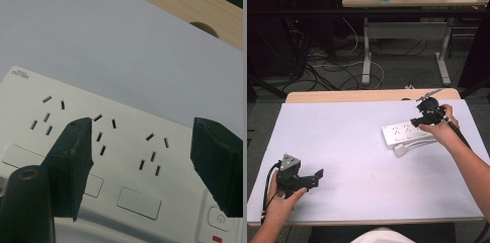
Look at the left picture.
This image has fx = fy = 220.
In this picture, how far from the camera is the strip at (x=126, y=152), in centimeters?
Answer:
That's 16.9 centimeters.
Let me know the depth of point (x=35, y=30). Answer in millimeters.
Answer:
Depth: 234 millimeters.
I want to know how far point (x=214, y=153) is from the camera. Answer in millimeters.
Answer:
82 millimeters.
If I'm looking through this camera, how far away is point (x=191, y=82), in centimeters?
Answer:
It's roughly 22.8 centimeters from the lens.
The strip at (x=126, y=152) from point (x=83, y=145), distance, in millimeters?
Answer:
Somewhere around 88 millimeters.
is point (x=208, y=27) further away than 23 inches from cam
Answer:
no
